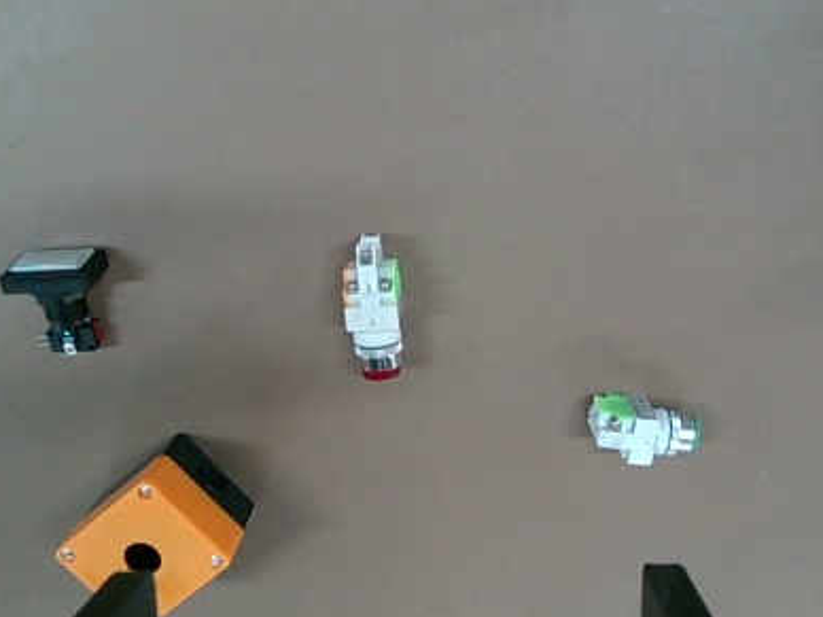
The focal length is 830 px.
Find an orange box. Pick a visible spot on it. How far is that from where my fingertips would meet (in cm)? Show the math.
Where the fingertips would meet: at (404, 587), depth ~ 16.4 cm
Orange box: at (158, 529), depth ~ 46.7 cm
Ahead = object depth - fingertip depth = 46.7 - 16.4 = 30.3 cm
Right of the fingertips ~ -16.0 cm
Down from the fingertips ~ 8.2 cm
Distance = sqrt(ahead**2 + right**2 + down**2) = sqrt(30.3**2 + (-16.0)**2 + 8.2**2) = 35.2 cm
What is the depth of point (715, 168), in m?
0.482
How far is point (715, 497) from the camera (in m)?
0.543
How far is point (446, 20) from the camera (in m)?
0.457
